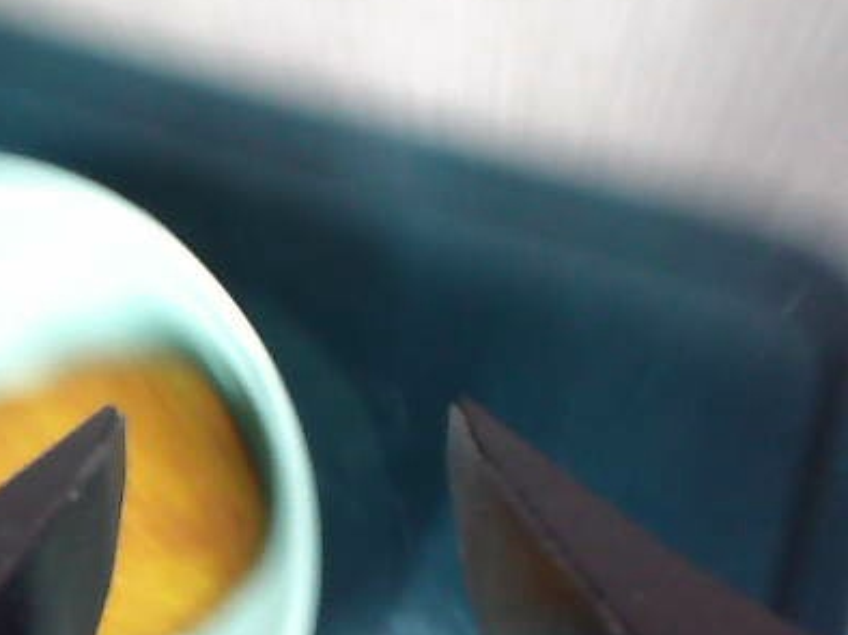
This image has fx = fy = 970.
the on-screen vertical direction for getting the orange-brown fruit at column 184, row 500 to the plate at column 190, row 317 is up
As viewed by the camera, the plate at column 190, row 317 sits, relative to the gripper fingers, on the left.
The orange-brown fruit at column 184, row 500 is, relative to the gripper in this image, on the left.
